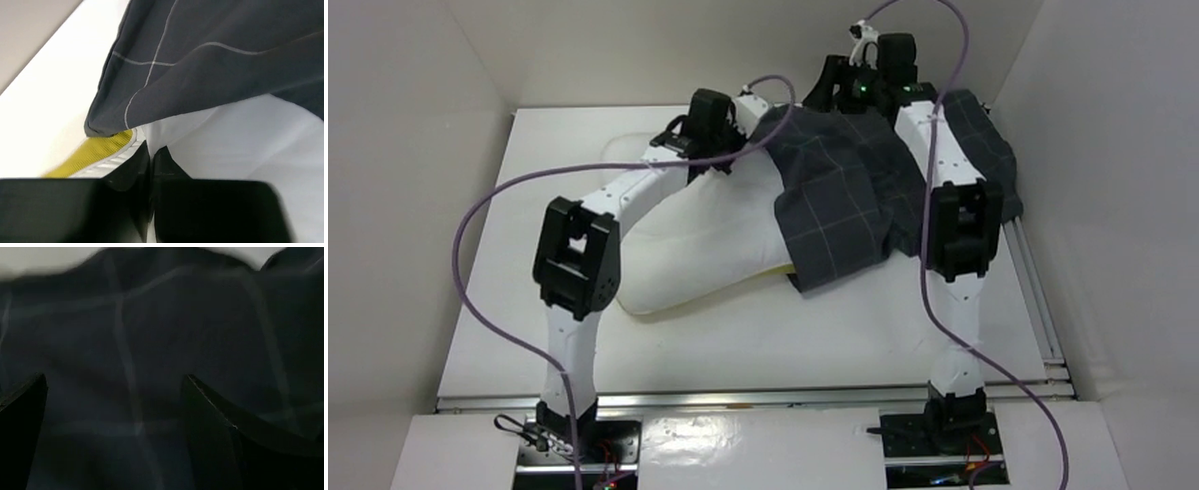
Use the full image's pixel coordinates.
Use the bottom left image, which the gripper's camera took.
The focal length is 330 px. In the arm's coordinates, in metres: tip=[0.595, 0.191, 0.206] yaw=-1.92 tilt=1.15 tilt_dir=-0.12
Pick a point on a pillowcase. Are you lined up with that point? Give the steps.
Pillowcase: at (142, 324)
Where the gripper would land if lowered straight down: (207, 396)
Offset right in the image ≈ -0.039 m
Offset up in the image ≈ 0.060 m
Image right, in the arm's axes = (cos(yaw), sin(yaw)) = (cos(-1.92), sin(-1.92)) = (-0.342, -0.940)
Image up, in the arm's axes = (-sin(yaw), cos(yaw)) = (0.940, -0.342)
Move = offset right · image right + offset up · image up = -0.039 · (-0.342, -0.940) + 0.060 · (0.940, -0.342) = (0.070, 0.016) m
Goal = tip + move = (0.595, 0.191) + (0.070, 0.016) = (0.665, 0.207) m
Distance to move = √(0.070² + 0.016²) = 0.072 m
Lined up (within 0.02 m)? 0.072 ≥ 0.02, so no
